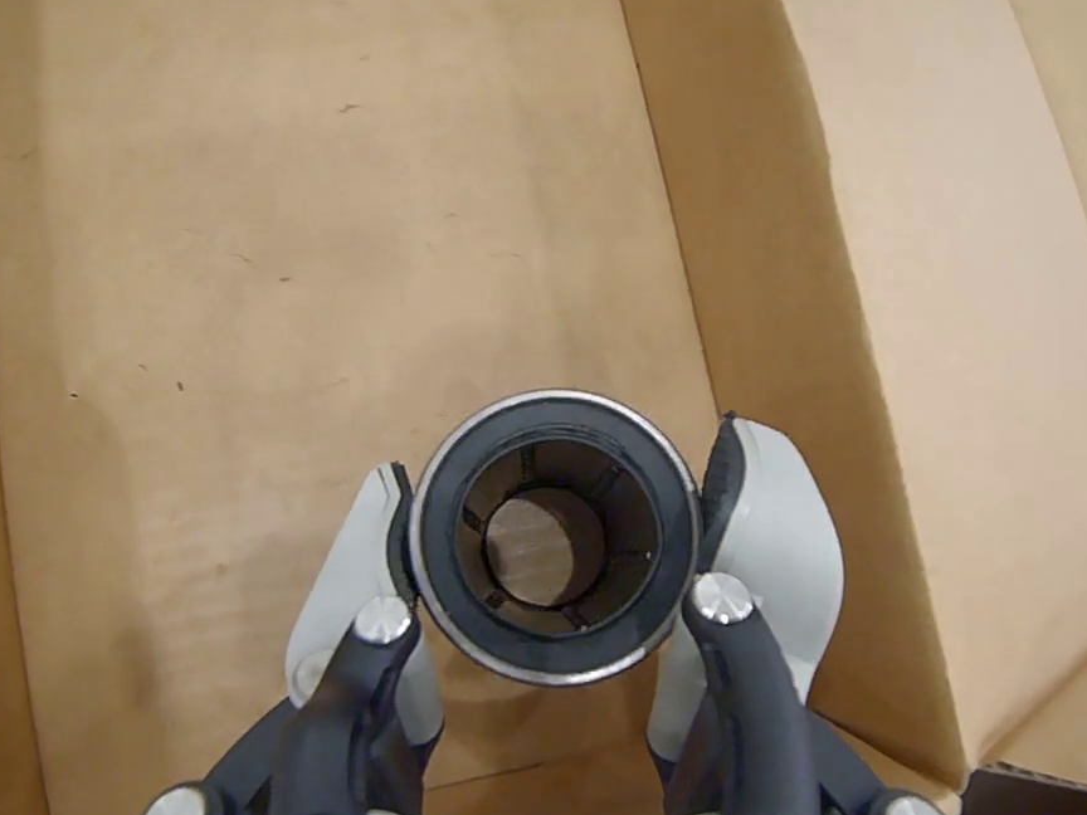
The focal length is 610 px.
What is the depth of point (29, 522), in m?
0.16
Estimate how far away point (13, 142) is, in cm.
16.6
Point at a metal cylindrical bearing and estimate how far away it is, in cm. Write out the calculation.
Location: (554, 639)
Opposite edges: (531, 684), (576, 391)
Size in the image = sqrt((576 - 531)**2 + (684 - 391)**2) = 296 px
Actual size ~ 5.1 cm
Distance = focal length * actual size / size in the image = 610 * 5.1 / 296 = 10.5 cm
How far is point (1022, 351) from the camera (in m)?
0.16
